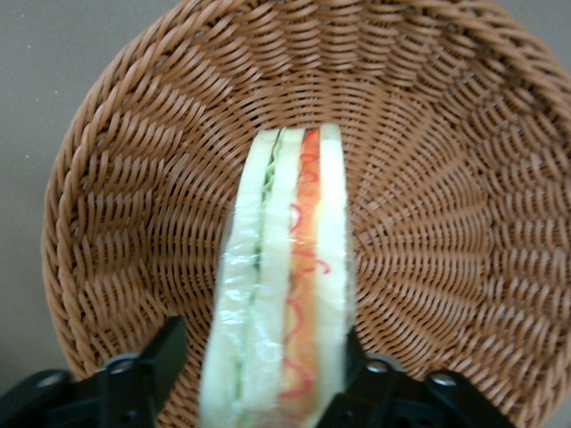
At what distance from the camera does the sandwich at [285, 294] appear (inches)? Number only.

5.5

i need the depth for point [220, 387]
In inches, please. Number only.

4.9

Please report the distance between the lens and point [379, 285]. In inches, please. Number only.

8.7

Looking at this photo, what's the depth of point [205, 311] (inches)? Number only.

8.6

